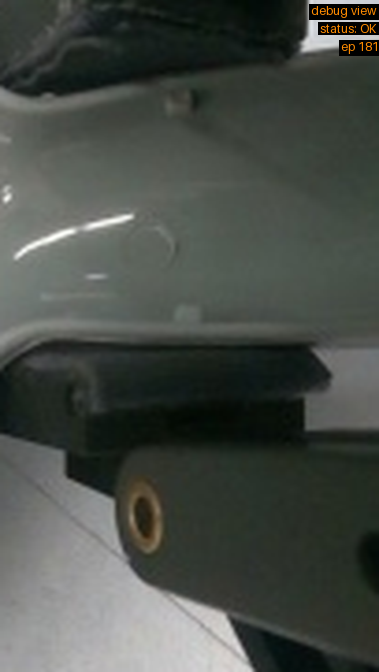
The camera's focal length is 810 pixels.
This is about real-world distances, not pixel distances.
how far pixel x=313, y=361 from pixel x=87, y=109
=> 0.04 meters
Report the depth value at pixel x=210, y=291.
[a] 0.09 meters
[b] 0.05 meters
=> a
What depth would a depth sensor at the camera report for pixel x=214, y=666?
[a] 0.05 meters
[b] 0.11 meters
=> b
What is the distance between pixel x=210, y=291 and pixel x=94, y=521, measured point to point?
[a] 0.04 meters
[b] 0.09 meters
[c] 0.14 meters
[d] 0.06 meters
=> a
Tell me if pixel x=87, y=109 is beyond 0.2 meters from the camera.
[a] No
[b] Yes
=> a
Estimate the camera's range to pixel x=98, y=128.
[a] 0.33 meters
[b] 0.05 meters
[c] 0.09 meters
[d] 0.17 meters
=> c
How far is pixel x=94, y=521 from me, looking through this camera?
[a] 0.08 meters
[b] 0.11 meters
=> b
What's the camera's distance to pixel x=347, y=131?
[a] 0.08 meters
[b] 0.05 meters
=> a
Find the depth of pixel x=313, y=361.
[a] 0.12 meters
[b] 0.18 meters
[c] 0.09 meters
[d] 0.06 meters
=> c
